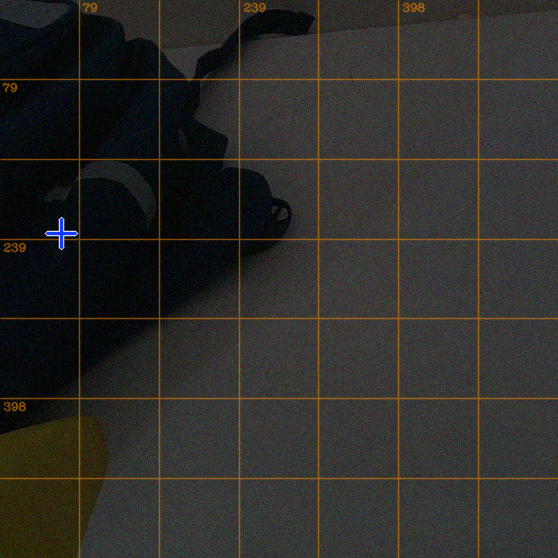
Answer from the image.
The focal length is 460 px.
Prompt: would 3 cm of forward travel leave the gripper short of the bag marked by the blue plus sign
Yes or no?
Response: Yes

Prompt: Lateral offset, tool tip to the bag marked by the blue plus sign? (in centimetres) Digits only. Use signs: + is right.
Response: -9.5

